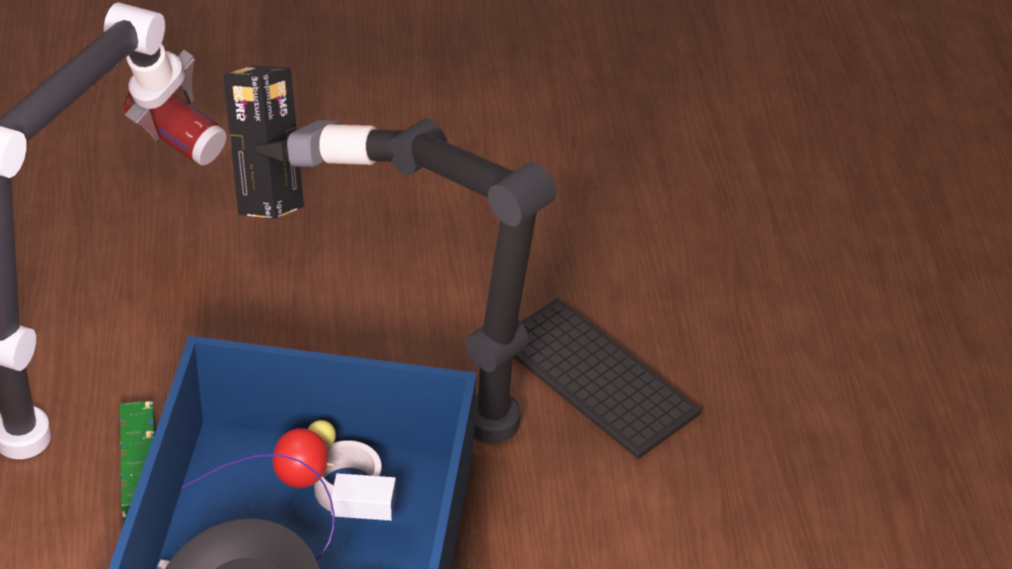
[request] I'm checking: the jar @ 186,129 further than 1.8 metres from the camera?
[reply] Yes
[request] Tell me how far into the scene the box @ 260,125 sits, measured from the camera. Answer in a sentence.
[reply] I'd estimate 2.8 metres.
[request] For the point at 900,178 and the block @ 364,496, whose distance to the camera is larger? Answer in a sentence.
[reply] The point at 900,178 lies farther out.
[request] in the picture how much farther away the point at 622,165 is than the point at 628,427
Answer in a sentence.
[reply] It's 0.4 metres deeper.
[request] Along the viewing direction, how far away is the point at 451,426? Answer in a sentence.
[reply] It's 2.7 metres away.
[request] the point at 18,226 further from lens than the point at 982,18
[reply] No
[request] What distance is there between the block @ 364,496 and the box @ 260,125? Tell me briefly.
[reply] Somewhere around 0.6 metres.
